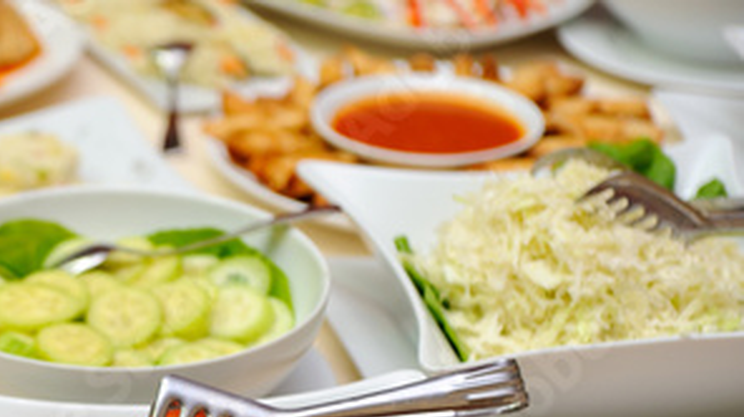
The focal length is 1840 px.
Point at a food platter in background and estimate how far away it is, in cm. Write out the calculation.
Location: (292, 136)
Endpoints: (202, 146), (659, 111)
Size in pixels = √((659 − 202)² + (146 − 111)²) = 458 px
Real size ≈ 29.5 cm
Distance = focal length × real size ÷ size in pixels = 1840 × 29.5 ÷ 458 = 118.5 cm
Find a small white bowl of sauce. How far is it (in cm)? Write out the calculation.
Location: (426, 119)
Endpoints: (312, 114), (541, 124)
Size in pixels = √((541 − 312)² + (124 − 114)²) = 229 px
Real size ≈ 14.9 cm
Distance = focal length × real size ÷ size in pixels = 1840 × 14.9 ÷ 229 = 119.7 cm
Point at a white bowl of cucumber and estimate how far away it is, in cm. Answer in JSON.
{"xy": [111, 302], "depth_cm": 92.3}
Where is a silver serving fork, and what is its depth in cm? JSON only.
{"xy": [350, 413], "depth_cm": 78.0}
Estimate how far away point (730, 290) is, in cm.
92.0
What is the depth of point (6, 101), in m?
1.302
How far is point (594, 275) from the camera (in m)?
0.911
